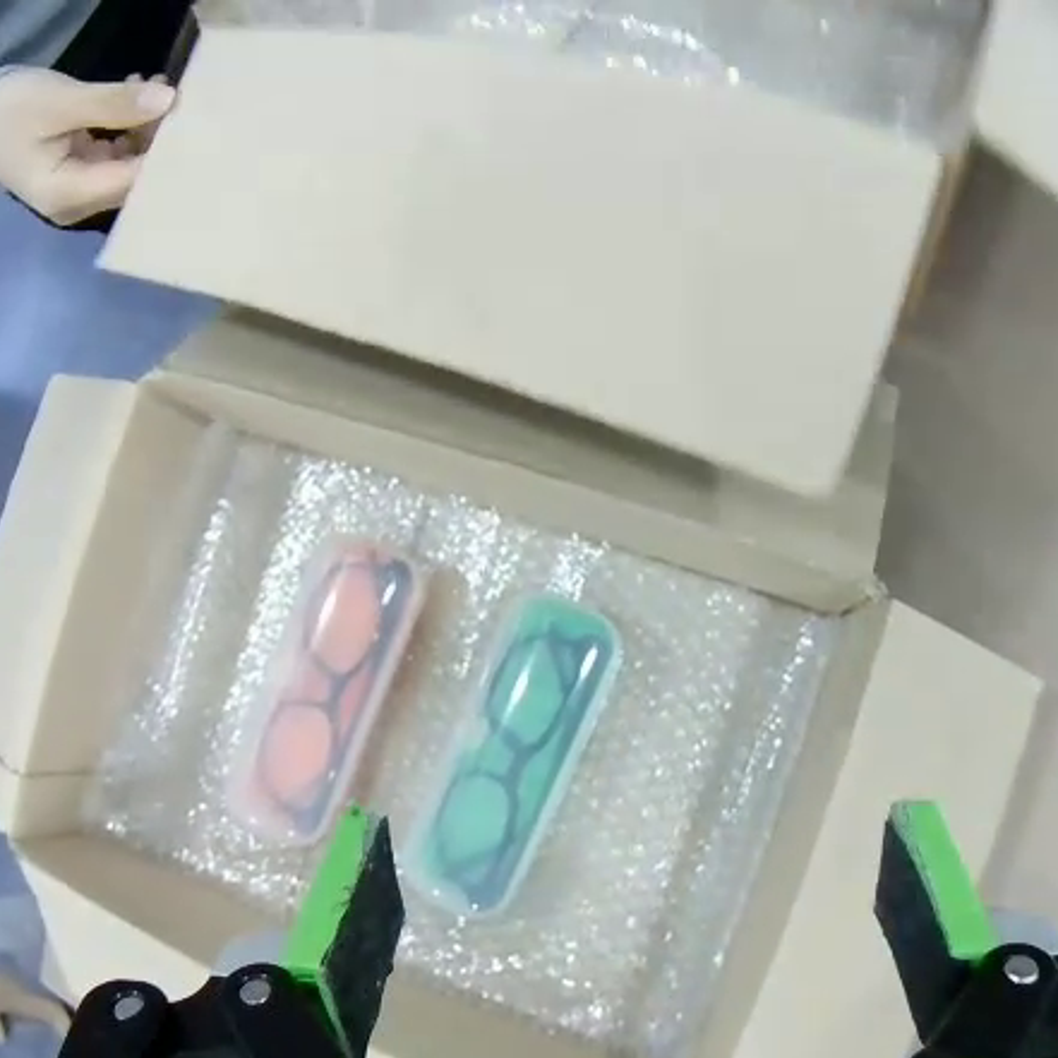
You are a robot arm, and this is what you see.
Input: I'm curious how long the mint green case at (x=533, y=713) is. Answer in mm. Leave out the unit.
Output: 159
